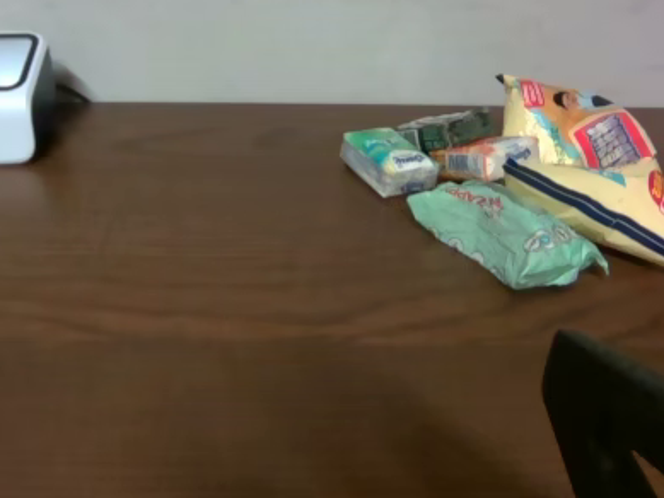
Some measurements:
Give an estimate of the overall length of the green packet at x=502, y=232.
0.104 m.
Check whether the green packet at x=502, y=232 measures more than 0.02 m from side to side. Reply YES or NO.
YES.
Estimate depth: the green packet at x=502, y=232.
0.355 m.
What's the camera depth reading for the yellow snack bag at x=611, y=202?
0.353 m.
